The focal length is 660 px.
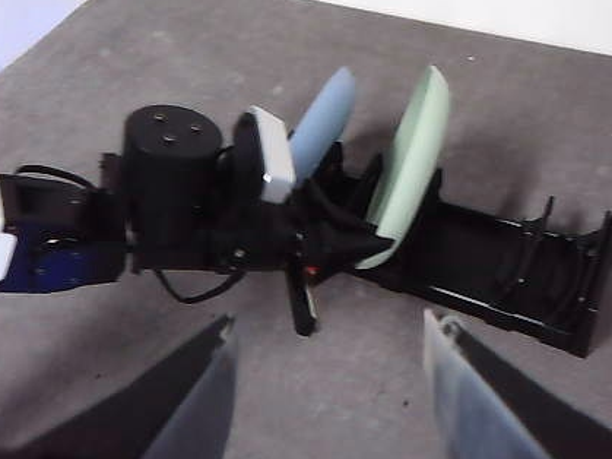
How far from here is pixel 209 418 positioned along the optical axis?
108mm

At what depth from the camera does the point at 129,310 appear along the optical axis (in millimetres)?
700

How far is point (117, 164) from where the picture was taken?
17.61 inches

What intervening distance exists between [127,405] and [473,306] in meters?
0.56

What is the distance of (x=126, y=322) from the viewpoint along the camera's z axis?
0.69 meters

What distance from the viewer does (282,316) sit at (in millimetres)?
663

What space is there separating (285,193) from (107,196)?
0.12 meters

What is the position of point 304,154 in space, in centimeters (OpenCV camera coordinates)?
(-0.1, -6.6, 57.2)

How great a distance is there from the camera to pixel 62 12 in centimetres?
132.9

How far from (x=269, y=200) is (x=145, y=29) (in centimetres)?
66.4

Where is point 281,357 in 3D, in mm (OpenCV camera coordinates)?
(-23, 122, 636)

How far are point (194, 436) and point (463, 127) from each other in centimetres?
72.3

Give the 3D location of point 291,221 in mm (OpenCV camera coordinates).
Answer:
(-11, -6, 484)

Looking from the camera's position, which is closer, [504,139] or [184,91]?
[504,139]

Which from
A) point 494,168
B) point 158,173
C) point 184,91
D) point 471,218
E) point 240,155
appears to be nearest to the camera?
point 158,173

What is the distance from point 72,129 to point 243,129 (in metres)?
0.51

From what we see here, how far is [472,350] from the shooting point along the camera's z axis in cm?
11.2

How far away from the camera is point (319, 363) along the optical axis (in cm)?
62.6

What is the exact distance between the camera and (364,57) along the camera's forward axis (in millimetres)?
888

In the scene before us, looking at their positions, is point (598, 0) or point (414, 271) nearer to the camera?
point (414, 271)

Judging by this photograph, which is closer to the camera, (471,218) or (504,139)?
(471,218)

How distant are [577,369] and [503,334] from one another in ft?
0.23

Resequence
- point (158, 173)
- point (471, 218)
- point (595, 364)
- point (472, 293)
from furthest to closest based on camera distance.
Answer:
point (471, 218), point (472, 293), point (595, 364), point (158, 173)
